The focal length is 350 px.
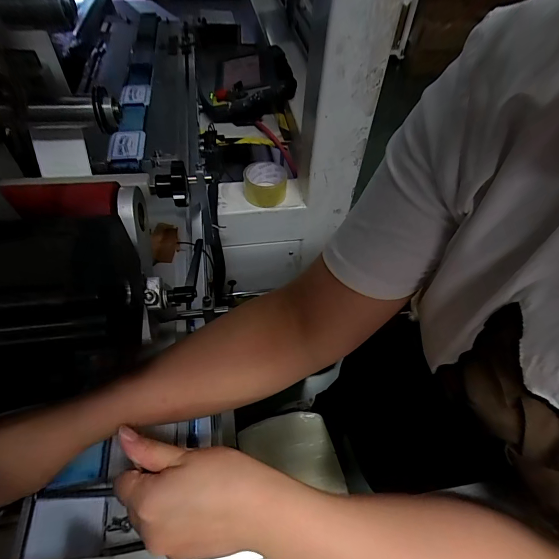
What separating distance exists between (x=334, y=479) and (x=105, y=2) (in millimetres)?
2019

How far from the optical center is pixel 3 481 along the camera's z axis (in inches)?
10.20

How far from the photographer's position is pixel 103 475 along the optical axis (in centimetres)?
32.2

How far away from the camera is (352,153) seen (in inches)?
24.24

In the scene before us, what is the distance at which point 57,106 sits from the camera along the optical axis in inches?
12.80

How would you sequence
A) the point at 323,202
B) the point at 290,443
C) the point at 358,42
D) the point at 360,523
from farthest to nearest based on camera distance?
the point at 290,443 → the point at 323,202 → the point at 358,42 → the point at 360,523

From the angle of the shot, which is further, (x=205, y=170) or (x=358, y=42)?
(x=205, y=170)

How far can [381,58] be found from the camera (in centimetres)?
49.5

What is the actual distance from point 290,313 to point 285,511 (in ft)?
0.463

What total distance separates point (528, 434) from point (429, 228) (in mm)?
135

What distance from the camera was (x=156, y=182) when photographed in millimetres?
363

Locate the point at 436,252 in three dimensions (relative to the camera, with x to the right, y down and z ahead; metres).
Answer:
(0.107, -0.019, 0.237)

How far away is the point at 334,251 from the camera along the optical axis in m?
0.272

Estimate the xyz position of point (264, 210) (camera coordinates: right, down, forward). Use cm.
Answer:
(-3.0, -13.8, 69.7)

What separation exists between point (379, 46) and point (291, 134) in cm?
30.9

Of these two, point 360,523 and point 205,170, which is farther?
point 205,170

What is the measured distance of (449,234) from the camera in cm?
22.7

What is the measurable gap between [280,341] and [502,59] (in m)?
0.235

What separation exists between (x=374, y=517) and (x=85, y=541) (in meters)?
0.243

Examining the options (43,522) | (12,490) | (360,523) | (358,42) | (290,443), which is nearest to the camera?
(360,523)

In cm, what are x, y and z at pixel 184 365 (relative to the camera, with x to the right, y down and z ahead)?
(-8.1, 7.4, 29.5)

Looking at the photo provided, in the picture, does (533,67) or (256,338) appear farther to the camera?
(256,338)

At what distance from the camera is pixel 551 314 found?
18.5cm
